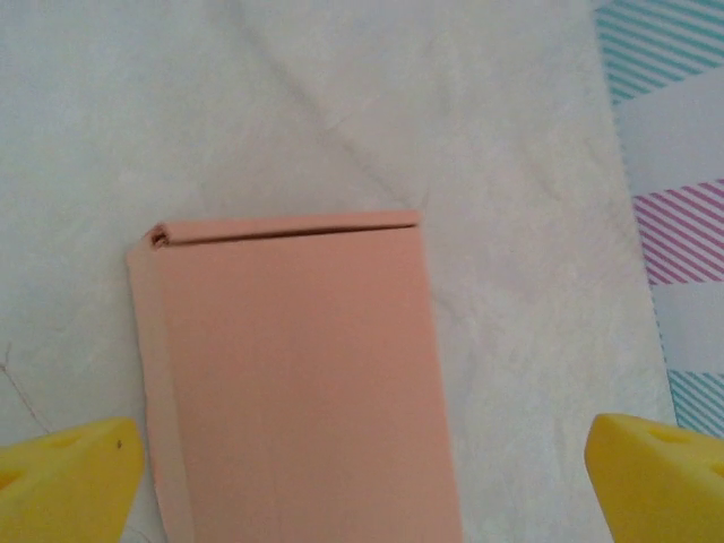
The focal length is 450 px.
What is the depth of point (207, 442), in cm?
12.5
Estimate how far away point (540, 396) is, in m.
0.292
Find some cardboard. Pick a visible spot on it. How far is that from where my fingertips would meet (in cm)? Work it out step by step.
Where the fingertips would meet: at (363, 440), depth ≈ 9.3 cm
Cardboard: at (298, 427), depth ≈ 14.1 cm
Ahead = object depth − fingertip depth = 14.1 − 9.3 = 4.8 cm
Right of the fingertips ≈ -2.0 cm
Down from the fingertips ≈ 1.4 cm
Total distance = √(ahead² + right² + down²) = √(4.8² + (-2.0)² + 1.4²) = 5.4 cm
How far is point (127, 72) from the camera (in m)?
0.160
